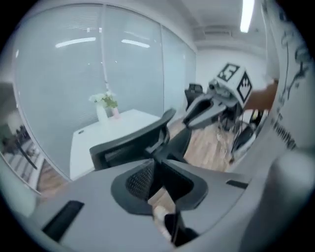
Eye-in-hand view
pixel [143, 67] camera depth ... 96 centimeters
pixel [196, 100] z distance from camera ... 21 centimeters
pixel [203, 81] observed depth ... 236 centimeters
measured distance pixel [203, 81] to pixel [129, 74] ... 280 centimeters
